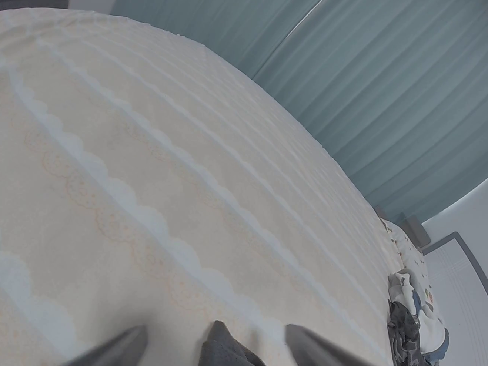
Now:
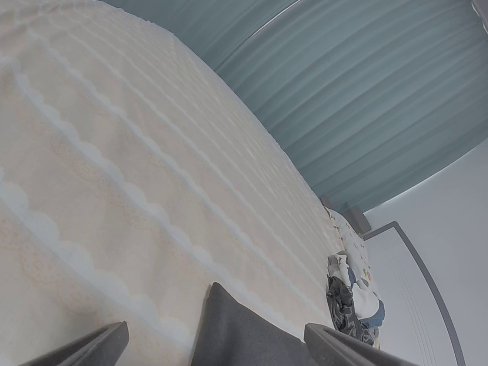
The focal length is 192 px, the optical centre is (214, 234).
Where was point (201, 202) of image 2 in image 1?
[223, 207]
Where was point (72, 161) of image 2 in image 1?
[44, 155]
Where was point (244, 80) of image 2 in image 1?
[283, 86]
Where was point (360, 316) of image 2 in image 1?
[423, 351]
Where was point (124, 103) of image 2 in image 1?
[131, 96]
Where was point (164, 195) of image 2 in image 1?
[165, 196]
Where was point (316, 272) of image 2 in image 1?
[377, 297]
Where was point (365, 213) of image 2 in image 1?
[423, 224]
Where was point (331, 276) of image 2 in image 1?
[392, 302]
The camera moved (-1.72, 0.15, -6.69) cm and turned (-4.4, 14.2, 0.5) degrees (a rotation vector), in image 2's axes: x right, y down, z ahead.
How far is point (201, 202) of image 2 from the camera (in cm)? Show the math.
In image 1: (223, 207)
Lens distortion: small
Corrected for the turn = (223, 207) rotated by (4.4, -14.2, -0.5) degrees = (174, 191)
Parallax in x = 174 − 201 = -27 px
Pixels from centre = 174 − 214 = -40 px
Depth = (focal length × move right − pixels from centre × move ahead) ÷ parallax = (192 × (-1.72) − (-40) × (-6.69)) ÷ (-27) = (-330.24 − 267.6) ÷ (-27) = -597.84 ÷ (-27) = 22.1 cm
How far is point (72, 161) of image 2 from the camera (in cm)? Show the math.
In image 1: (44, 155)
Lens distortion: too large to triangulate
Depth ≈ 12.7 cm
